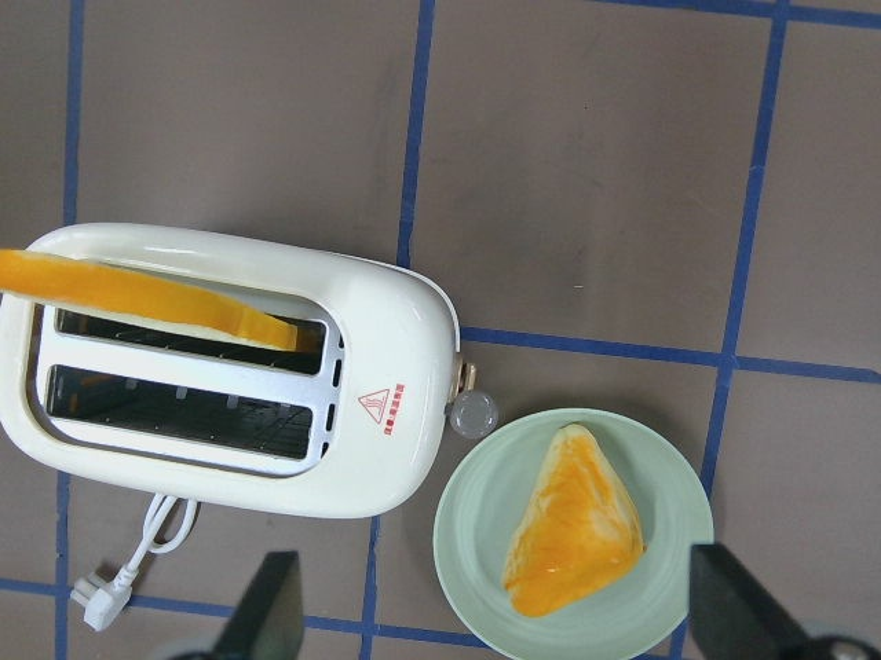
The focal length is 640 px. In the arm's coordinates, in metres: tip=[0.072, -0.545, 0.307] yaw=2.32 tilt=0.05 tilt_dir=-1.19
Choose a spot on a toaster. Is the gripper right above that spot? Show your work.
Toaster: at (325, 432)
Going straight down, the gripper lands at: (482, 423)
Error right in the image ≈ -0.076 m
Error up in the image ≈ -0.001 m
Image right, in the arm's axes = (cos(yaw), sin(yaw)) = (cos(2.32), sin(2.32)) = (-0.681, 0.732)
Image up, in the arm's axes = (-sin(yaw), cos(yaw)) = (-0.732, -0.681)
Move = error right × image right + error up × image up = -0.076 × (-0.681, 0.732) + (-0.001) × (-0.732, -0.681) = (0.052, -0.055) m
Target = tip + move = (0.072, -0.545) + (0.052, -0.055) = (0.124, -0.600) m
Length of the move = √(0.052² + (-0.055)²) = 0.076 m
Lined up (within 0.02 m)? 0.076 ≥ 0.02, so no
